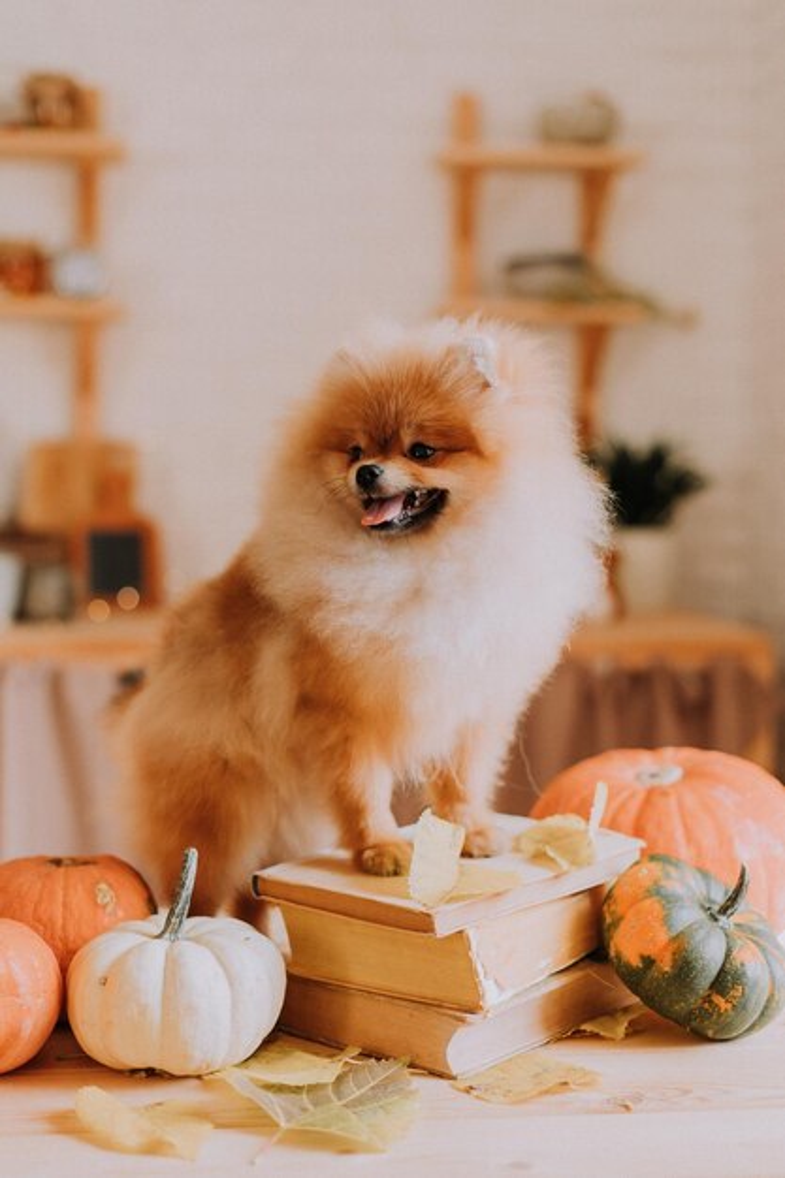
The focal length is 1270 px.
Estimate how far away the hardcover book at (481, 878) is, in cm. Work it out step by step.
Endpoints: (256, 893), (638, 856)
Physical size ≈ 29.9 cm
Apparent size = √((638 − 256)² + (893 − 856)²) = 384 px
Distance from the camera = focal length × physical size ÷ apparent size = 1270 × 29.9 ÷ 384 = 98.9 cm
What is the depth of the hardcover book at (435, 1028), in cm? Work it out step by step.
Endpoints: (280, 1022), (634, 1002)
Physical size ≈ 27.0 cm
Apparent size = √((634 − 280)² + (1022 − 1002)²) = 355 px
Distance from the camera = focal length × physical size ÷ apparent size = 1270 × 27.0 ÷ 355 = 96.6 cm
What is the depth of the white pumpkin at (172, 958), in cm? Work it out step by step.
Endpoints: (100, 1064), (249, 925)
Physical size ≈ 14.6 cm
Apparent size = √((249 − 100)² + (1064 − 925)²) = 204 px
Distance from the camera = focal length × physical size ÷ apparent size = 1270 × 14.6 ÷ 204 = 90.9 cm
